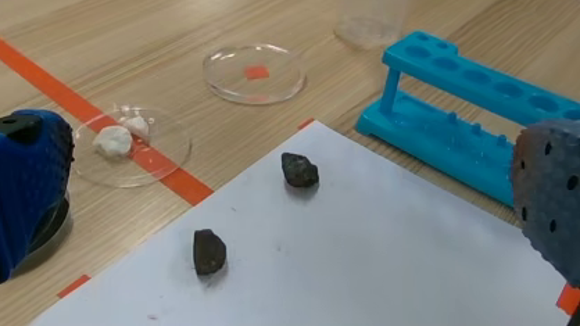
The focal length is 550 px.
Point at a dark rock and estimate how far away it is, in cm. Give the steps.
Location: (211, 251)
Opposite edges: (209, 229), (209, 273)
Size in the image = 273 - 229 = 44 px
True size ≈ 2.6 cm
Depth = focal length * true size / size in the image = 550 * 2.6 / 44 = 32.5 cm
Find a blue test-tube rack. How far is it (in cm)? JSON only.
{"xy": [454, 144], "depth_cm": 39.9}
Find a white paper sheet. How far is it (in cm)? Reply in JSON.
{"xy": [380, 318], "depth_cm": 30.0}
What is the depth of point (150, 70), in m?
0.49
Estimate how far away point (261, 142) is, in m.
0.42
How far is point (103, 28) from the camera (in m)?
0.55
